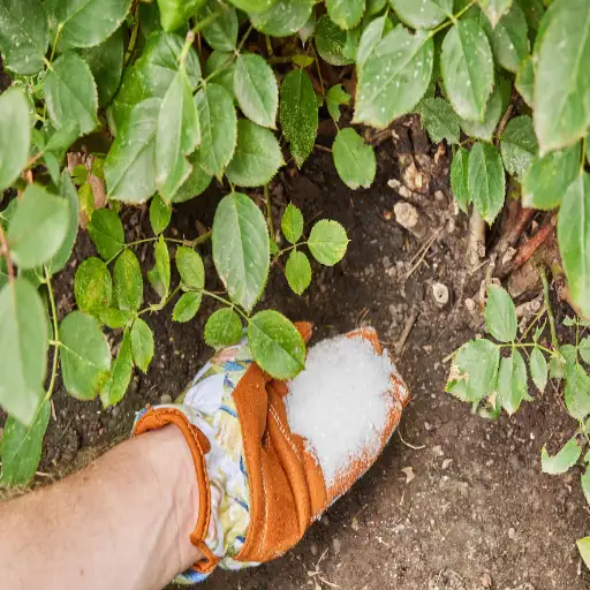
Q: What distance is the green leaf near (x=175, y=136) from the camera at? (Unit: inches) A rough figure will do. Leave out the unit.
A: 17
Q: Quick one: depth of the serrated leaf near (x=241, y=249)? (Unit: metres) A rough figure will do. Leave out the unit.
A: 0.52
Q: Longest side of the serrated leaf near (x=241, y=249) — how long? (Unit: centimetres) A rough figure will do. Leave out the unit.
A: 6
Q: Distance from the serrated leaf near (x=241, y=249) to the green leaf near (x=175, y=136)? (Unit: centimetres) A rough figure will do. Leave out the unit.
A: 9
